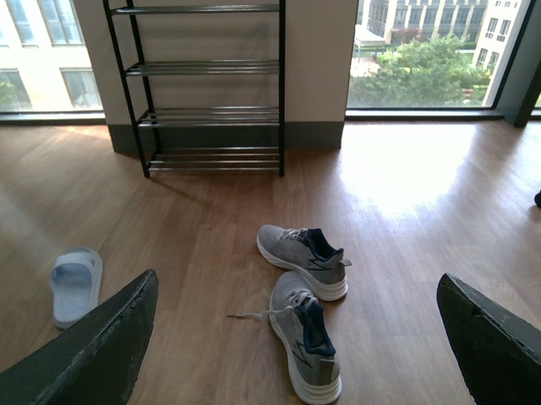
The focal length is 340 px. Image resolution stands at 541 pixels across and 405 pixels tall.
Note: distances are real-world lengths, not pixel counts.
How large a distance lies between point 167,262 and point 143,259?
66 mm

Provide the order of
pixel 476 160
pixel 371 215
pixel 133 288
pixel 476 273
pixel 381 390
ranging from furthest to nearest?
pixel 476 160, pixel 371 215, pixel 476 273, pixel 381 390, pixel 133 288

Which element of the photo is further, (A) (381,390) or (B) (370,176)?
(B) (370,176)

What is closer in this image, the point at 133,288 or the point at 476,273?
the point at 133,288

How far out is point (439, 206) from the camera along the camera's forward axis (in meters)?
1.049

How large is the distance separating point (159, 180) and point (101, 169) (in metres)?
0.265

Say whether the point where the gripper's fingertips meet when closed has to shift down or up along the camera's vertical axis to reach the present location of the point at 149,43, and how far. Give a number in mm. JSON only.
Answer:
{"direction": "up", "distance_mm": 604}

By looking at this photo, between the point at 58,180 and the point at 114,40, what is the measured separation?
532 millimetres

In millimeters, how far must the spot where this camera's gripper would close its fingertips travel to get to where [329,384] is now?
517

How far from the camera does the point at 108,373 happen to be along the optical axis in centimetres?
7.4

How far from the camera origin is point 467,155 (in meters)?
1.373

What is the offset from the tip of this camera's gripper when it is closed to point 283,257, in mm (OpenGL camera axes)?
(22, -97, -687)

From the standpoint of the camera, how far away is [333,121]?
54.02 inches

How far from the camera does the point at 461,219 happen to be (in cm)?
98.5

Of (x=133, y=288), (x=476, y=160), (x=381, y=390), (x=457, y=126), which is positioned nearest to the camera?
(x=133, y=288)

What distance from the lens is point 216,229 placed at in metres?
0.950

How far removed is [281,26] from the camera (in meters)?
1.050

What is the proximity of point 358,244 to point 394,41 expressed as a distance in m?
1.268

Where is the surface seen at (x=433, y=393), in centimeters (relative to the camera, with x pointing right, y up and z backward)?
(27.7, -31.9, -56.7)

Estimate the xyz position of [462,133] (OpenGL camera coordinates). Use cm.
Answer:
(91.2, 34.7, -158.7)

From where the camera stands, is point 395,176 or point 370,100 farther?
point 370,100

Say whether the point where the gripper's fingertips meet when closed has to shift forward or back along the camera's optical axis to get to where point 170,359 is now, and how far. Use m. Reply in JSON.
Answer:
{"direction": "forward", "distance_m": 0.525}

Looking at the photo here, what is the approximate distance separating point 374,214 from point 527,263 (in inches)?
15.42

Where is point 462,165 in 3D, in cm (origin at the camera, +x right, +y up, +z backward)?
(74.5, 15.9, -129.7)

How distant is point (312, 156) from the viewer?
1382 mm

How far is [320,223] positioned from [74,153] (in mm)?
1101

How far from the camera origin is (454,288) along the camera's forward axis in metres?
0.091
